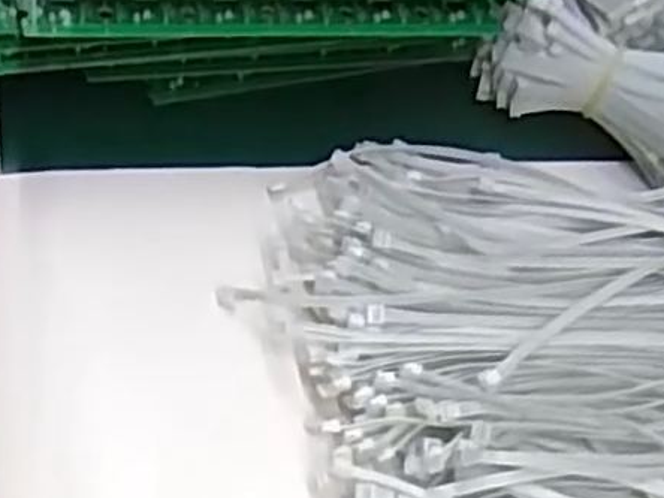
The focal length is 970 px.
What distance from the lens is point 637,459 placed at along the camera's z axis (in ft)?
1.076

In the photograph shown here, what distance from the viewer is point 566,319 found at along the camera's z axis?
347 millimetres

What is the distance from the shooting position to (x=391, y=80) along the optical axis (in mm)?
437

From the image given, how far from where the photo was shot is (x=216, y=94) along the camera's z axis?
41.2cm

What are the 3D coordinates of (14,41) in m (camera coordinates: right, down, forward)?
(-0.123, -0.080, 0.358)

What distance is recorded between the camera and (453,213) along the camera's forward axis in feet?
1.227

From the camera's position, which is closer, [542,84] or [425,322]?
[425,322]

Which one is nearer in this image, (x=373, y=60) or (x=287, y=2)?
(x=287, y=2)

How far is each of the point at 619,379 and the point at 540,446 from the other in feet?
0.130

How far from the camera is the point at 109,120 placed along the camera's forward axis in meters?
0.409

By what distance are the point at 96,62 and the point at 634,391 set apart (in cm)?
23.2

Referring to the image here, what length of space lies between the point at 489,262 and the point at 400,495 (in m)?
0.095

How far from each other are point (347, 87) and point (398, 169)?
63 mm

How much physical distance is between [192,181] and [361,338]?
104 mm

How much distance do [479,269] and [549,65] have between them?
10.4cm

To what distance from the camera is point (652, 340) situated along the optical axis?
1.147ft

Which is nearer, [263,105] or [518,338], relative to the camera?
[518,338]

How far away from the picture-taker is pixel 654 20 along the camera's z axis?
0.429 meters

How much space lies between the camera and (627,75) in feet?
1.321

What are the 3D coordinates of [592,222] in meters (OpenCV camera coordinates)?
(0.096, -0.011, 0.376)

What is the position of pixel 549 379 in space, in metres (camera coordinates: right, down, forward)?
(0.070, 0.042, 0.334)
